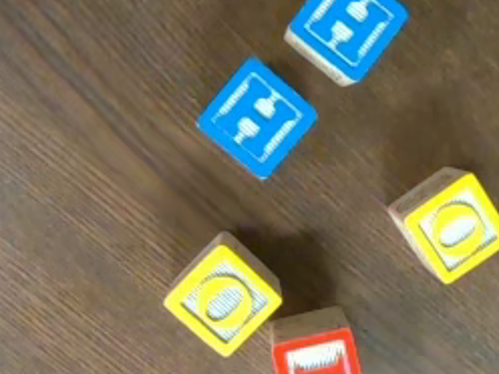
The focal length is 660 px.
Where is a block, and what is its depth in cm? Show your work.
Position in the image: (226, 294)
Edge pixels: (192, 263), (257, 328)
Apparent size = √((257 − 192)² + (328 − 263)²) = 92 px
Real size ≈ 3.3 cm
Depth = focal length × real size / apparent size = 660 × 3.3 / 92 = 23.7 cm
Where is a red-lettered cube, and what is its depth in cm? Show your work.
Position in the image: (316, 354)
Edge pixels: (276, 372), (356, 353)
Apparent size = √((356 − 276)² + (372 − 353)²) = 82 px
Real size ≈ 3.0 cm
Depth = focal length × real size / apparent size = 660 × 3.0 / 82 = 24.1 cm
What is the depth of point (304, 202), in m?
0.258
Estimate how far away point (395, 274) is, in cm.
26.6
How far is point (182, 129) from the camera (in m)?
0.248
